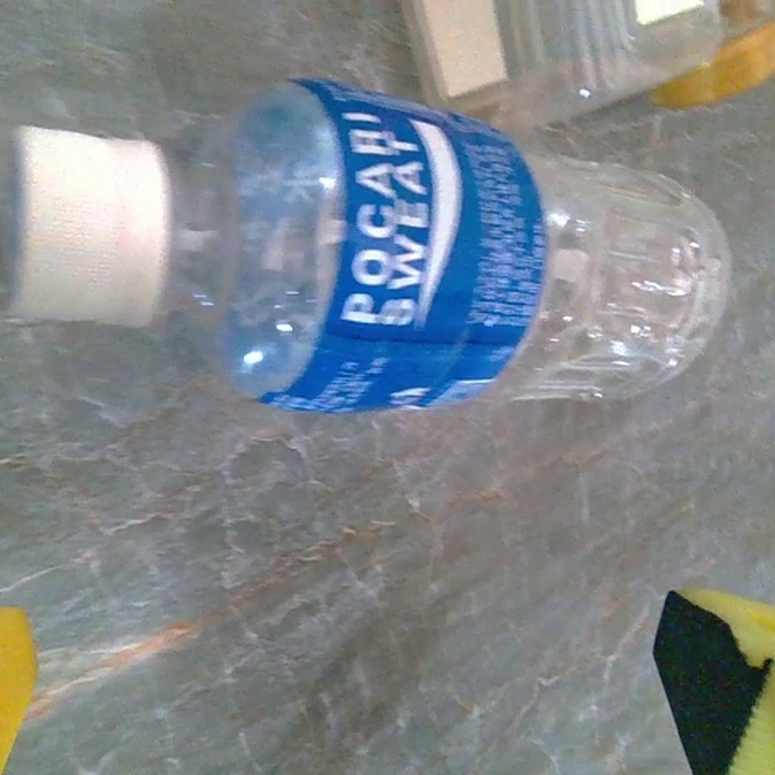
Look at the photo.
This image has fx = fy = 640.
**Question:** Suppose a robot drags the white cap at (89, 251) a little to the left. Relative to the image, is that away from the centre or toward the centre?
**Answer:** Away from the centre.

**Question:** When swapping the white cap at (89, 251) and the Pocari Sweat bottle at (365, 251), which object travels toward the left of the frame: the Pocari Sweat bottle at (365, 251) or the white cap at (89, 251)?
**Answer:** The Pocari Sweat bottle.

